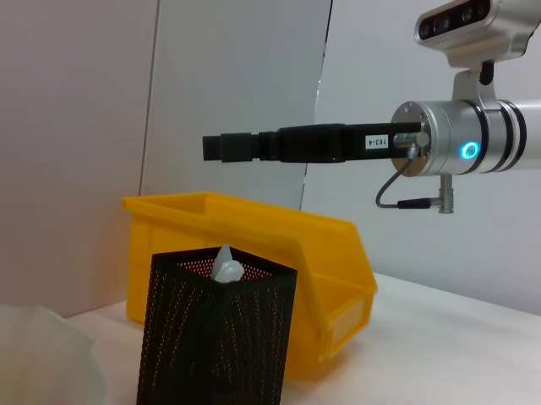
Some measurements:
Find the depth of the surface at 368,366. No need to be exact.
19 inches
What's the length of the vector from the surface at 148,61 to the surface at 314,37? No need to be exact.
15 inches
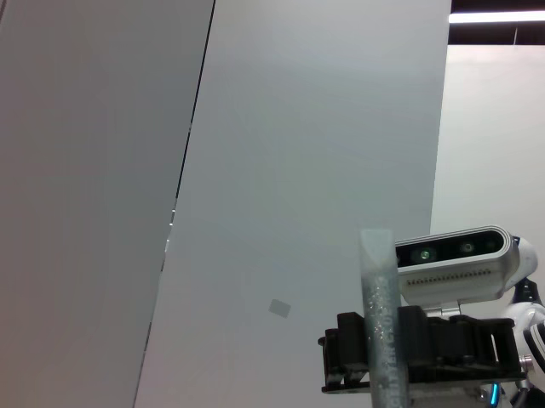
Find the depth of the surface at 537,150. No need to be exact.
93 inches
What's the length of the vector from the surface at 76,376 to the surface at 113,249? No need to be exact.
6 inches
